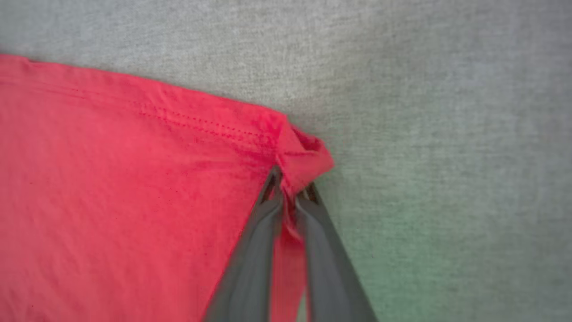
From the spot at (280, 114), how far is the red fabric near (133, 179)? 8.4 centimetres
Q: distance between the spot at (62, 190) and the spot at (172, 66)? 10.1 centimetres
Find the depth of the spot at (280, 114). 9.4 centimetres
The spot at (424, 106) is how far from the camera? 8.6 centimetres
